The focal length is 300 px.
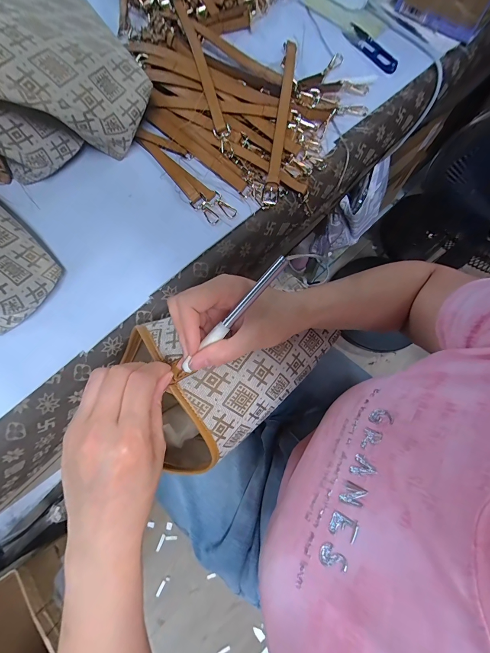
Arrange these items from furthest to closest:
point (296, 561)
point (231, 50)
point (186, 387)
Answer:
point (231, 50) → point (186, 387) → point (296, 561)

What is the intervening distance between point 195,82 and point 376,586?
1.889ft

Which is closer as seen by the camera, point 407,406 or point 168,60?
point 407,406

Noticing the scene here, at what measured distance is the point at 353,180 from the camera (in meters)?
0.507

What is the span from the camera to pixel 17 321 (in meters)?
0.355

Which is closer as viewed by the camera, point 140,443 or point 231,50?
point 140,443

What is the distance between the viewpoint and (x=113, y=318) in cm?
37.7

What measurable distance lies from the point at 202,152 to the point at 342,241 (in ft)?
1.179

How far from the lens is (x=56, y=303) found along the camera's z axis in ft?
1.255

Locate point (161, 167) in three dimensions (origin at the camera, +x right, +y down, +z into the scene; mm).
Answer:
(-118, -226, 431)

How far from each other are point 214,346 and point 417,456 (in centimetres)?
16.7

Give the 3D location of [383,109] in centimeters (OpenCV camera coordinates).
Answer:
(20.3, -32.0, 44.8)

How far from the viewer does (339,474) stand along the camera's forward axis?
24.5 cm

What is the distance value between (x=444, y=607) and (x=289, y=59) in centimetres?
64.7

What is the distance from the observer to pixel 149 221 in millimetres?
414

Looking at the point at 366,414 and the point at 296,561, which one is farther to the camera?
the point at 366,414

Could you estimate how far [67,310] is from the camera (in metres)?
0.380

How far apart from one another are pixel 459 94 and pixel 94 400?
2.549 feet

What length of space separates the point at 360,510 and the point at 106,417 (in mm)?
186

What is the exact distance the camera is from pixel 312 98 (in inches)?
17.69

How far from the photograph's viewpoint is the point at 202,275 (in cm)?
39.3

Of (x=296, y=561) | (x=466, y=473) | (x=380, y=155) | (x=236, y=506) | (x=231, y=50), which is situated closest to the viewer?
(x=466, y=473)

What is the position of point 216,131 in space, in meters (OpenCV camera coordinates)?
(-0.039, -0.270, 0.421)
